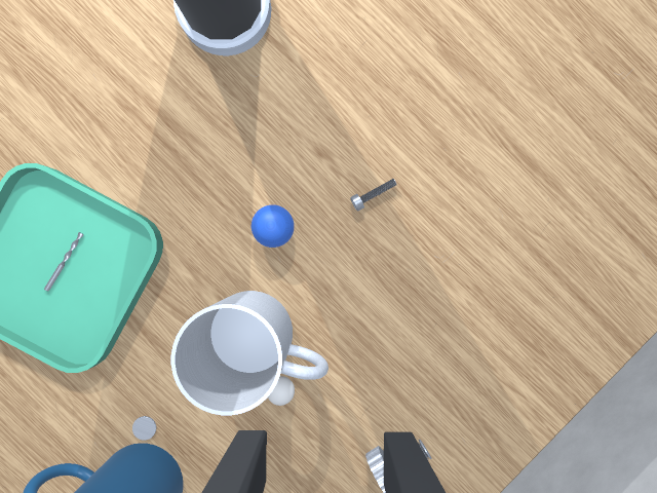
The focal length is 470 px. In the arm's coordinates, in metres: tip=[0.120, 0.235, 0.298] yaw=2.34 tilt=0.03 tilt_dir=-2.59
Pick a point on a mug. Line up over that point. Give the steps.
Mug: at (238, 353)
Where the gripper would land: (324, 312)
Gap right in the picture ≈ -0.082 m
Gap up in the picture ≈ -0.042 m
Picture right, in the arm's axes = (cos(yaw), sin(yaw)) = (cos(2.34), sin(2.34)) = (-0.696, 0.718)
Picture up, in the arm's axes = (-sin(yaw), cos(yaw)) = (-0.718, -0.696)
Move = gap right × picture right + gap up × picture up = -0.082 × (-0.696, 0.718) + (-0.042) × (-0.718, -0.696) = (0.087, -0.030) m
Target = tip + move = (0.120, 0.235) + (0.087, -0.030) = (0.207, 0.205) m
Distance to move = √(0.087² + (-0.030)²) = 0.092 m
Lined up to begin with (within 0.02 m)? 0.092 ≥ 0.02, so no
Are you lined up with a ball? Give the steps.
Ball: at (282, 391)
Where the gripper would land: (324, 312)
Gap right in the picture ≈ -0.037 m
Gap up in the picture ≈ -0.070 m
Picture right, in the arm's axes = (cos(yaw), sin(yaw)) = (cos(2.34), sin(2.34)) = (-0.696, 0.718)
Picture up, in the arm's axes = (-sin(yaw), cos(yaw)) = (-0.718, -0.696)
Move = gap right × picture right + gap up × picture up = -0.037 × (-0.696, 0.718) + (-0.070) × (-0.718, -0.696) = (0.076, 0.022) m
Target = tip + move = (0.120, 0.235) + (0.076, 0.022) = (0.196, 0.257) m
Distance to move = √(0.076² + 0.022²) = 0.079 m
Lined up (within 0.02 m)? 0.079 ≥ 0.02, so no
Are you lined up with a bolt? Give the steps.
Bolt: at (371, 194)
Where the gripper would land: (324, 312)
Gap right in the picture ≈ 0.043 m
Gap up in the picture ≈ 0.113 m
Picture right, in the arm's axes = (cos(yaw), sin(yaw)) = (cos(2.34), sin(2.34)) = (-0.696, 0.718)
Picture up, in the arm's axes = (-sin(yaw), cos(yaw)) = (-0.718, -0.696)
Move = gap right × picture right + gap up × picture up = 0.043 × (-0.696, 0.718) + 0.113 × (-0.718, -0.696) = (-0.111, -0.048) m
Target = tip + move = (0.120, 0.235) + (-0.111, -0.048) = (0.009, 0.187) m
Distance to move = √((-0.111)² + (-0.048)²) = 0.121 m
Lined up (within 0.02 m)? 0.121 ≥ 0.02, so no
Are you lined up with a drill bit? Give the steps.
Drill bit: at (63, 263)
Where the gripper would land: (324, 312)
Gap right in the picture ≈ -0.250 m
Gap up in the picture ≈ 0.043 m
Picture right, in the arm's axes = (cos(yaw), sin(yaw)) = (cos(2.34), sin(2.34)) = (-0.696, 0.718)
Picture up, in the arm's axes = (-sin(yaw), cos(yaw)) = (-0.718, -0.696)
Move = gap right × picture right + gap up × picture up = -0.250 × (-0.696, 0.718) + 0.043 × (-0.718, -0.696) = (0.143, -0.209) m
Target = tip + move = (0.120, 0.235) + (0.143, -0.209) = (0.263, 0.026) m
Distance to move = √(0.143² + (-0.209)²) = 0.253 m
Lined up (within 0.02 m)? 0.253 ≥ 0.02, so no
